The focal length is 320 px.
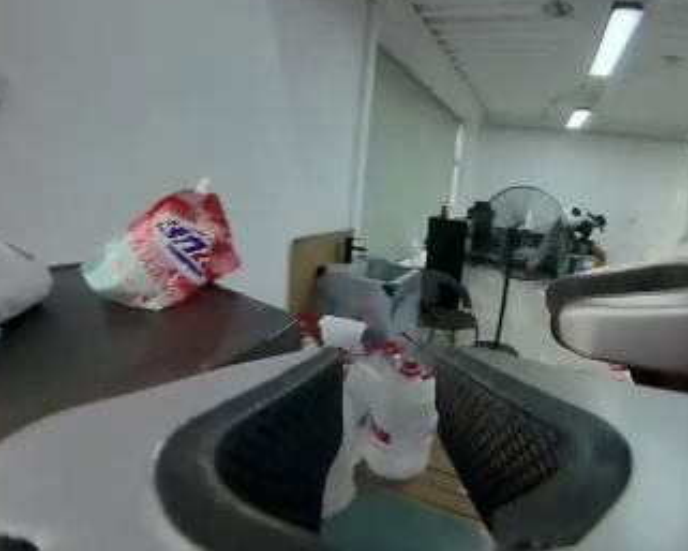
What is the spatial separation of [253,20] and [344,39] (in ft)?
2.545

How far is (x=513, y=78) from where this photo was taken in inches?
122.07

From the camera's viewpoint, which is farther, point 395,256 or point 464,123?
point 464,123

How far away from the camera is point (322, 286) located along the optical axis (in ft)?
6.564

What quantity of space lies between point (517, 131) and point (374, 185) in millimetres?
3494

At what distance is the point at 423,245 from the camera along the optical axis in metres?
3.929

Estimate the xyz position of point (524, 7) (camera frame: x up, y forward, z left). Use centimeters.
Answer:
(201.4, 167.1, -138.2)

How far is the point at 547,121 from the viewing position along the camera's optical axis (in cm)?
399.7

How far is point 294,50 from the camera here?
139.5 centimetres

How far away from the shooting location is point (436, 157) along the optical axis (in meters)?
3.980

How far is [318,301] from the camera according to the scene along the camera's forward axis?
6.681ft

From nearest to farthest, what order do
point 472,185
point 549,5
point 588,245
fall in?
point 549,5 < point 588,245 < point 472,185

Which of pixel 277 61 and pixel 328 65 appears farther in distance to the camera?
pixel 328 65

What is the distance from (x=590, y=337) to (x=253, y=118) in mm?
1525

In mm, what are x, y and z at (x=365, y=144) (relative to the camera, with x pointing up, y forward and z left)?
(904, 2105, -138)

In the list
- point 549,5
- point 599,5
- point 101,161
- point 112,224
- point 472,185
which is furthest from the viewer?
point 472,185

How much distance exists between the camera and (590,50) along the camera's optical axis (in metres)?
1.948

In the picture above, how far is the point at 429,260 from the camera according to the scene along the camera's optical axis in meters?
2.997

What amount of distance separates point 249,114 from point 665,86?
4.189m

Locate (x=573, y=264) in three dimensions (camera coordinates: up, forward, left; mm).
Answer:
(1, 4267, -3475)

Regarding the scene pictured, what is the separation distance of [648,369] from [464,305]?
8.416 feet

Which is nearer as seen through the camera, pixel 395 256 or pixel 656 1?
pixel 656 1

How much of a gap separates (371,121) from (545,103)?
321.4 centimetres
